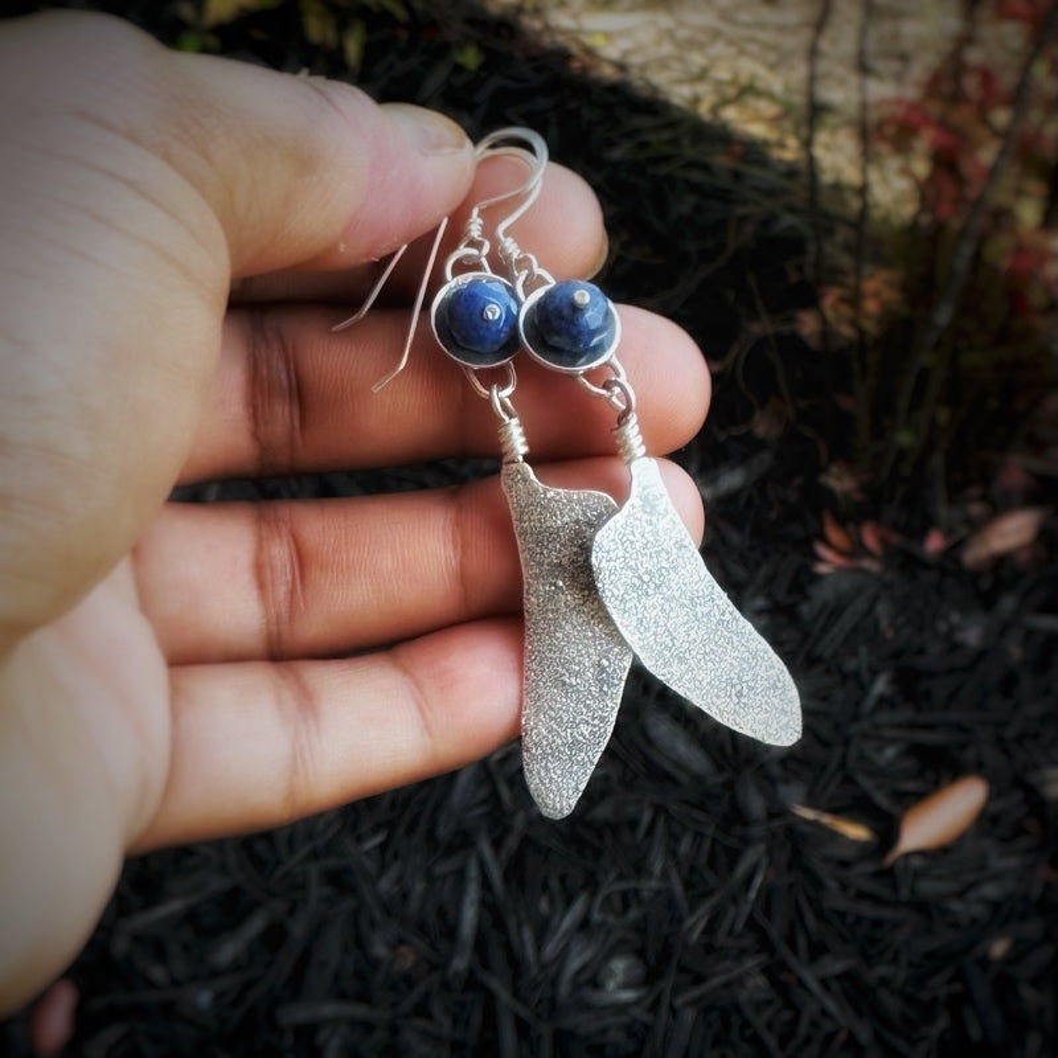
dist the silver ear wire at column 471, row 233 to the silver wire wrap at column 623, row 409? Roughly 24 millimetres
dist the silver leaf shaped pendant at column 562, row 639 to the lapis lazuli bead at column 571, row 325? Roughly 30 millimetres
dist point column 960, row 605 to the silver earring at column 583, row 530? Roughly 53 millimetres
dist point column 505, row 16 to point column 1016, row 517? Roughly 82 millimetres
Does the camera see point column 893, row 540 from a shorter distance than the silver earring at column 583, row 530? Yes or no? No
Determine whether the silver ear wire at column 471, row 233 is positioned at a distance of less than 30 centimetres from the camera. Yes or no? Yes
